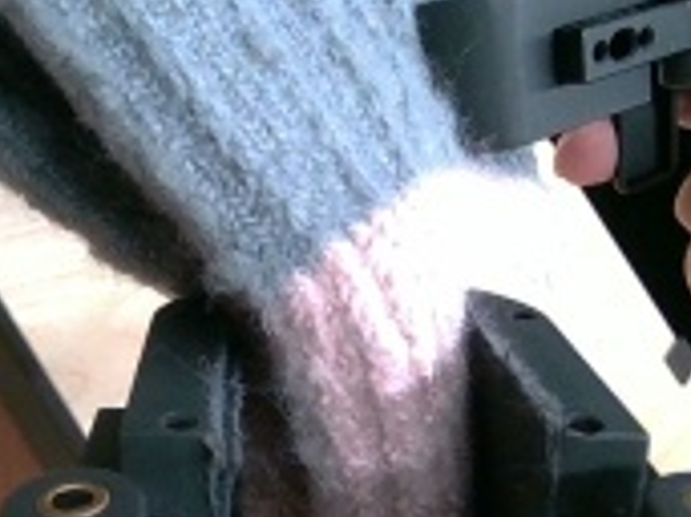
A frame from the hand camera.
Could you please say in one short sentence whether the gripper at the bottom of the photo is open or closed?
The gripper is open, with its jaws apart.
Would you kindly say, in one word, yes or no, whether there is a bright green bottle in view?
No
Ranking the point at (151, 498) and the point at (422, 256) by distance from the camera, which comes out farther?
point at (422, 256)
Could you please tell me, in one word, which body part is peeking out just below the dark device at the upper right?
Finger
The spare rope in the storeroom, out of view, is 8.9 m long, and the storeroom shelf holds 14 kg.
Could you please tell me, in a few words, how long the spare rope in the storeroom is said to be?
8.9 m long
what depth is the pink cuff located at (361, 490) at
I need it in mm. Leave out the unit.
87
